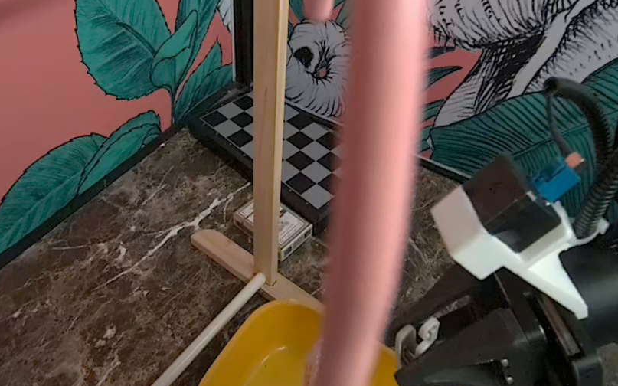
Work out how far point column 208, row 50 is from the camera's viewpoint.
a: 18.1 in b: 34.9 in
b
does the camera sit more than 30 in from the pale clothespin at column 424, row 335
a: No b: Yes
a
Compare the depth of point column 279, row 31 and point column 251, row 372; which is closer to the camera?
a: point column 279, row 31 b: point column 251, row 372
a
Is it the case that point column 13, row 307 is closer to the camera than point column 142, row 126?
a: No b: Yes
b
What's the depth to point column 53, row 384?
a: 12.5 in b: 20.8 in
b
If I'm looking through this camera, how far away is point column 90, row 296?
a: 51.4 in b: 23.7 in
b
